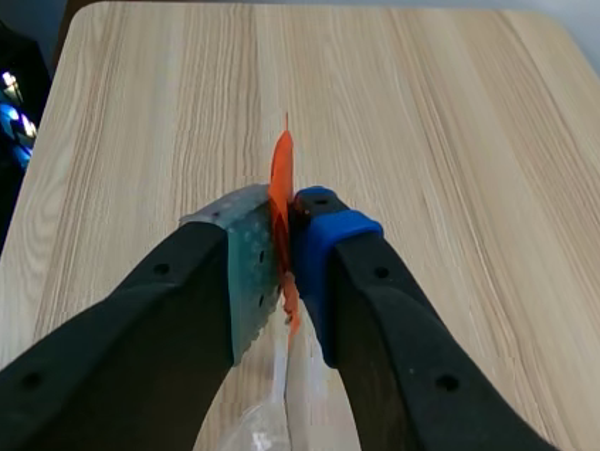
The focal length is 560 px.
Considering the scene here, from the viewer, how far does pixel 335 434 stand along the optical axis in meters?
0.36

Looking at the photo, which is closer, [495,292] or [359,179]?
[495,292]

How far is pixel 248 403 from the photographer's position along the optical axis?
37.6 cm

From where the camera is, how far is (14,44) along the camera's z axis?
993 mm

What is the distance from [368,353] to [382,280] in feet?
0.04

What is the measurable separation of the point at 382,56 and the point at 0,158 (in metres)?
0.86

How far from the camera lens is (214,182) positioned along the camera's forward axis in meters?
0.49

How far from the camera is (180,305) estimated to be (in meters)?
0.09

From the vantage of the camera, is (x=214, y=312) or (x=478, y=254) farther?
(x=478, y=254)

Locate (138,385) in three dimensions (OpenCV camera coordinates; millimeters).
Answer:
(-22, 21, 78)

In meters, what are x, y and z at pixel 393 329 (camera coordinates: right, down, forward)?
(0.013, 0.014, 0.074)

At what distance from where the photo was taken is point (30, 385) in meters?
0.07

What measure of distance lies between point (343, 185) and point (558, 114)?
0.854ft

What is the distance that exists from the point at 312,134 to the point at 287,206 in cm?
41.6

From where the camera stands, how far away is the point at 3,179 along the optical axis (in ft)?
3.66

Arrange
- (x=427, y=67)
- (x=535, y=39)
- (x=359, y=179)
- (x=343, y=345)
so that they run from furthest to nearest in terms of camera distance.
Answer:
(x=535, y=39) > (x=427, y=67) > (x=359, y=179) > (x=343, y=345)

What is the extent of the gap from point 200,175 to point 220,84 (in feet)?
0.41

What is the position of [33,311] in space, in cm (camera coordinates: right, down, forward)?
(-18.9, 6.1, 41.0)

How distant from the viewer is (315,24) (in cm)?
64.2

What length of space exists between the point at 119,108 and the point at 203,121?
82 millimetres

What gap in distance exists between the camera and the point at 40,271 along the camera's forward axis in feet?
1.41

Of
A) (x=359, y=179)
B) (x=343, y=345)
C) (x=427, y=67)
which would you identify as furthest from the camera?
(x=427, y=67)
